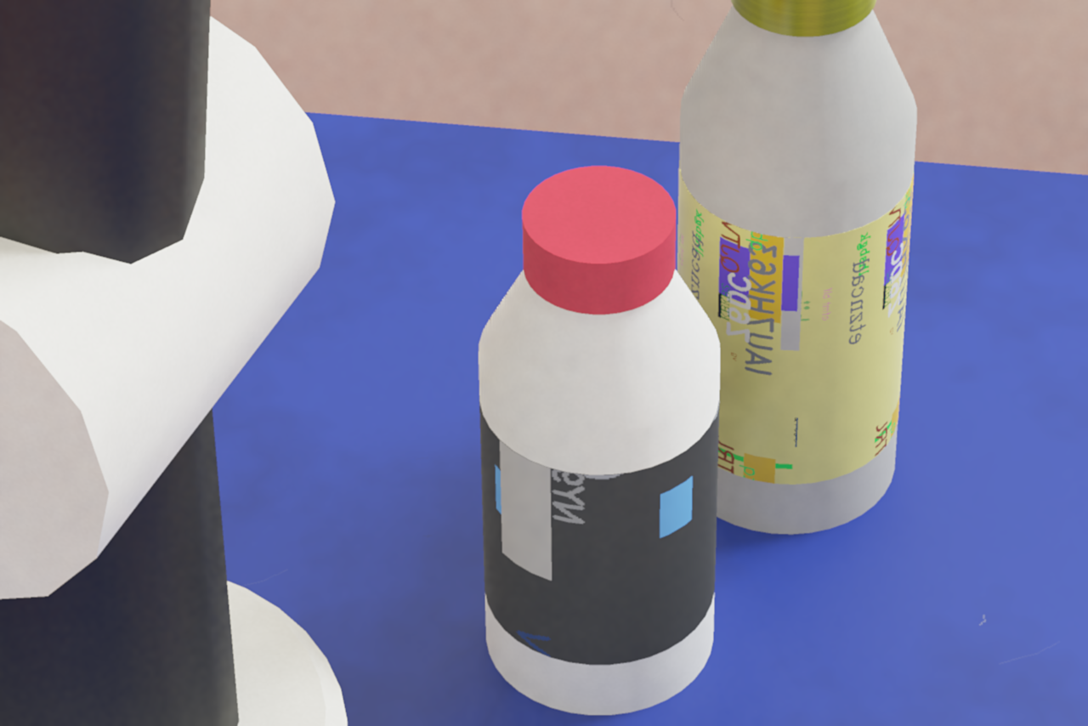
**Question:** Guess how far the bottle at (599, 453) is from the lens.
A) 14.4 in
B) 31.6 in
C) 6.6 in
D) 3.0 in
**Answer:** B)

**Question:** Seen from the camera, which is farther off, the spot at pixel (128, 660) or the spot at pixel (1028, 40)?
A) the spot at pixel (128, 660)
B) the spot at pixel (1028, 40)
**Answer:** B)

**Question:** Which would the camera see as farther away: the spot at pixel (336, 172) or the spot at pixel (110, 60)?
A) the spot at pixel (110, 60)
B) the spot at pixel (336, 172)
**Answer:** B)

**Question:** What depth would a depth sensor at the camera report for the spot at pixel (226, 296)?
A) 86.2 in
B) 49.2 in
C) 151.0 in
D) 28.1 in
**Answer:** D)

